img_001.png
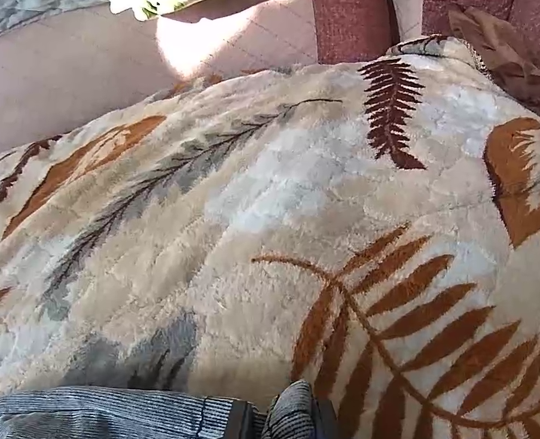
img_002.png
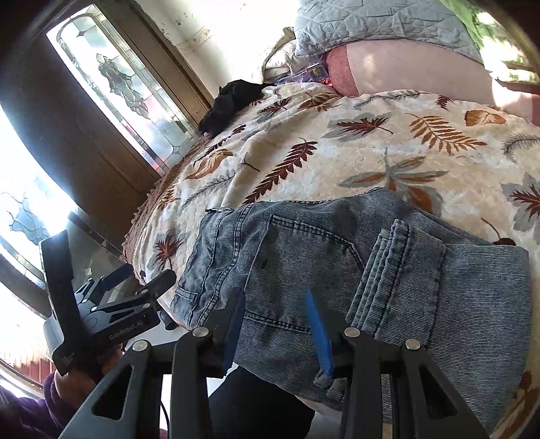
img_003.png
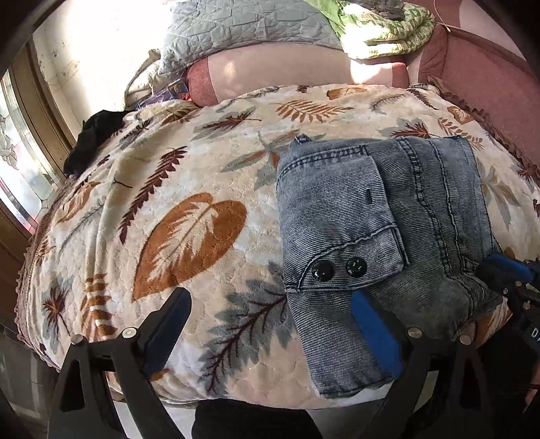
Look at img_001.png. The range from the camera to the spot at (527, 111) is 26.7 centimetres.
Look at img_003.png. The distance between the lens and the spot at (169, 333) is 8.0 centimetres.
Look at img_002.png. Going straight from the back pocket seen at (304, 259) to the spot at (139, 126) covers 115.8 centimetres.
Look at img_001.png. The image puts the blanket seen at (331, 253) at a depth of 18.4 centimetres.
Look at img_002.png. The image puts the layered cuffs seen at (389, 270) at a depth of 16.4 centimetres.
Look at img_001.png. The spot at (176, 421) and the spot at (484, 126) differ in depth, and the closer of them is the spot at (176, 421).
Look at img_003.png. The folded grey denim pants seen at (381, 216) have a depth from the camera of 12.7 centimetres.
